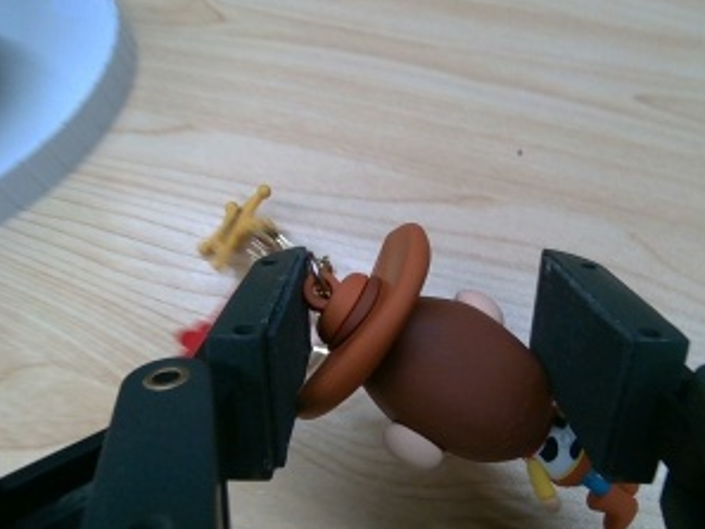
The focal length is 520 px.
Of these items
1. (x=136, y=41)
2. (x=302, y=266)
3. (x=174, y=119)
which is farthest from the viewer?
(x=136, y=41)

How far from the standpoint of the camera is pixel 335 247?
6.42 inches

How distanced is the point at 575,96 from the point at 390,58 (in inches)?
2.85

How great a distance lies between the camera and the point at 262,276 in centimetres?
9.1

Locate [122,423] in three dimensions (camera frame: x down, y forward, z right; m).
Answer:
(0.019, 0.061, -0.027)

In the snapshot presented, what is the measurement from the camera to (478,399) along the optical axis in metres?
0.086

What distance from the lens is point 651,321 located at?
0.071 m

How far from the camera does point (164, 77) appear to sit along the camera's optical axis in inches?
8.35

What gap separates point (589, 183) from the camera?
16.6cm

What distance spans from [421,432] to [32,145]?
0.536 ft

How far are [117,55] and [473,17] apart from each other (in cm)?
14.3

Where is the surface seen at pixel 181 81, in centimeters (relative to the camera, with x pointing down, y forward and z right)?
(-7.3, 21.0, -6.8)

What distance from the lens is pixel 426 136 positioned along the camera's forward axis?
183 mm

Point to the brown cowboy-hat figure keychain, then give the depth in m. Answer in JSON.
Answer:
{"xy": [449, 368], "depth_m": 0.088}

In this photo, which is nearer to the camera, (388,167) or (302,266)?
(302,266)

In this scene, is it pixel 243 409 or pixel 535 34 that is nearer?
pixel 243 409

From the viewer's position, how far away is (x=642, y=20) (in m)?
0.204

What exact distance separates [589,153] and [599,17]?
2.96 inches
